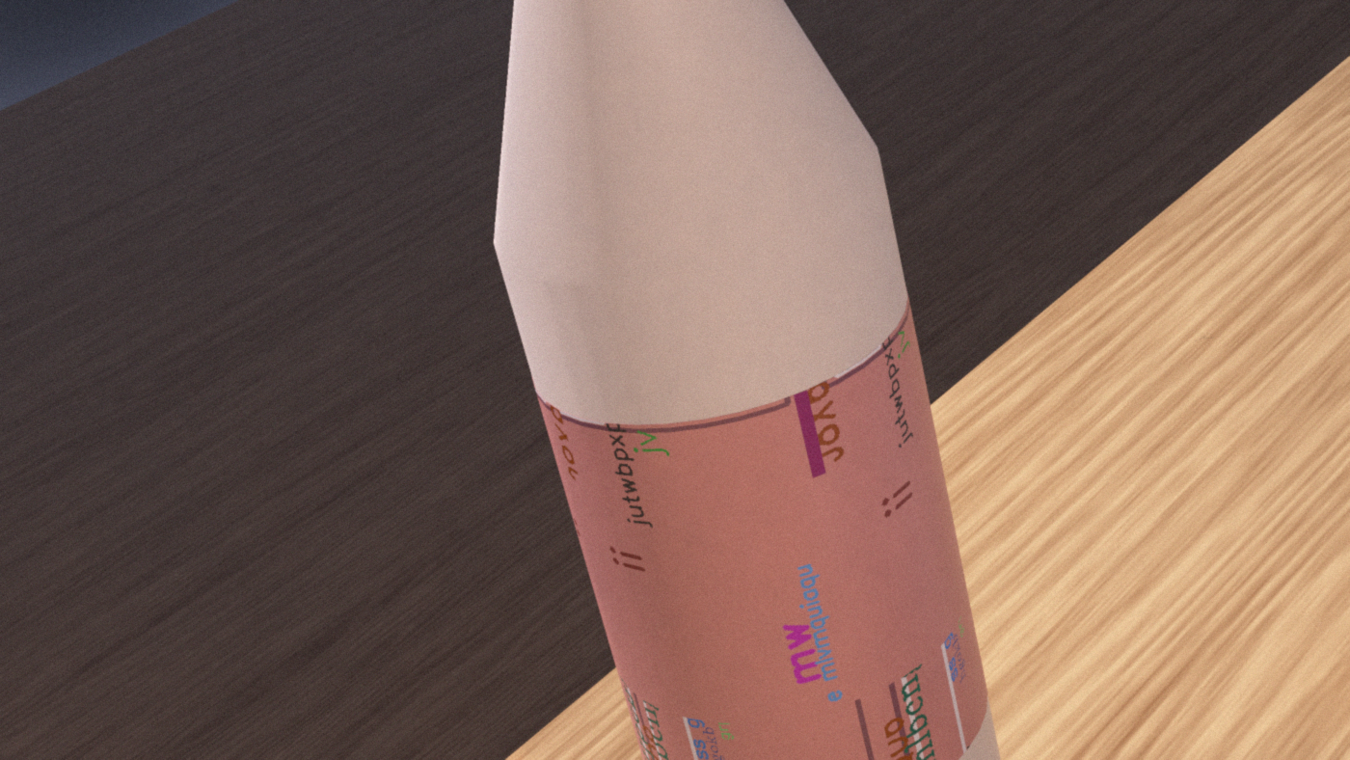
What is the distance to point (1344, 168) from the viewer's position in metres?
0.611

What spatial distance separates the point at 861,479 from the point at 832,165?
48 mm

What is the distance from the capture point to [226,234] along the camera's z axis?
3.750 meters

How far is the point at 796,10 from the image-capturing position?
417.1cm

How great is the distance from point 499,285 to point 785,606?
2.941m

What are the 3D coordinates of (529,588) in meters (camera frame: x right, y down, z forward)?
(-0.165, 0.237, 2.398)

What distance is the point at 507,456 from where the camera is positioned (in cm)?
270.9

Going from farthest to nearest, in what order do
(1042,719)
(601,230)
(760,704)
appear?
1. (1042,719)
2. (760,704)
3. (601,230)

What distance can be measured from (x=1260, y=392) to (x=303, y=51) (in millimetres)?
4431

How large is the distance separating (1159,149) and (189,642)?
1.577 meters

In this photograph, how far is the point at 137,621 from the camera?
8.343 feet

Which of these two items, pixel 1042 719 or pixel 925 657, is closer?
pixel 925 657

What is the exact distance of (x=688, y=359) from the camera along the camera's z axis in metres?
0.300

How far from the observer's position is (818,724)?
0.327 metres

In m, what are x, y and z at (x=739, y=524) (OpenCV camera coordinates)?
(0.009, 0.021, 0.312)

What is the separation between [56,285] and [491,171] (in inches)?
31.09

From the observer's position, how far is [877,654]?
32.6 centimetres

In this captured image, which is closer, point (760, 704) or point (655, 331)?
point (655, 331)

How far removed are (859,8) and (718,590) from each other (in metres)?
3.859

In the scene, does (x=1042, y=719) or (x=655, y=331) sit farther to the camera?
(x=1042, y=719)

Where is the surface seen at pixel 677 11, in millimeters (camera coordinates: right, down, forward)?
(0, -51, 291)

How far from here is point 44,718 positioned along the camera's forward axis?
2.390 metres

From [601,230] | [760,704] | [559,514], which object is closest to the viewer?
[601,230]
